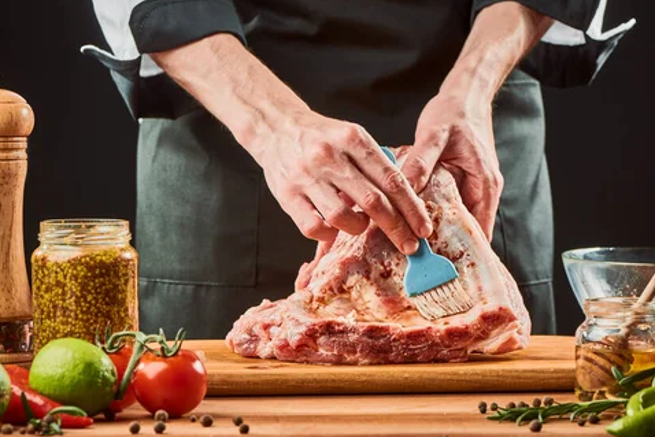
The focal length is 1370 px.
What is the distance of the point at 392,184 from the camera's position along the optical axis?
107 inches

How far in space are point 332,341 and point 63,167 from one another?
2.48m

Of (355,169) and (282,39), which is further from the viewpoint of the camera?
(282,39)

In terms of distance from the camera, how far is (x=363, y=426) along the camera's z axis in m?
2.14

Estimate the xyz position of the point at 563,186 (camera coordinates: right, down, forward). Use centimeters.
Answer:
(87, -12, 505)

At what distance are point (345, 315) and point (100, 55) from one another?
1.17 m

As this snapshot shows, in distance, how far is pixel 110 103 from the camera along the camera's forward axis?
489cm

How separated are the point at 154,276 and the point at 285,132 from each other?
0.99 metres

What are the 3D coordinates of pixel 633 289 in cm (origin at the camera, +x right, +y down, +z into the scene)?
(60, 14, 270)

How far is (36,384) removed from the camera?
84.8 inches

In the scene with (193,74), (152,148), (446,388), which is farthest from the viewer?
(152,148)

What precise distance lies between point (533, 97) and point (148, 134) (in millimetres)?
1062

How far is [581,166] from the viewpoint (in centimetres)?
505

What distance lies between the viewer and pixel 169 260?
3717 mm

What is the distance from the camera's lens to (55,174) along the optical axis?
4.87m

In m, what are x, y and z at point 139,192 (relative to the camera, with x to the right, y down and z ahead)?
(-0.53, -0.07, 3.86)

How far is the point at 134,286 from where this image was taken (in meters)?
2.61

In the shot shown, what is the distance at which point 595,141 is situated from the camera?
5.05 meters

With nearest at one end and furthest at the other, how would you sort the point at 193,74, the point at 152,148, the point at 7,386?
the point at 7,386
the point at 193,74
the point at 152,148

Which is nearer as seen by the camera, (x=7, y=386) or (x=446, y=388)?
(x=7, y=386)

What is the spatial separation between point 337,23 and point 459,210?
2.71 feet

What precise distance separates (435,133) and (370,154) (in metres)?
0.25

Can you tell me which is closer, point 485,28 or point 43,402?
point 43,402
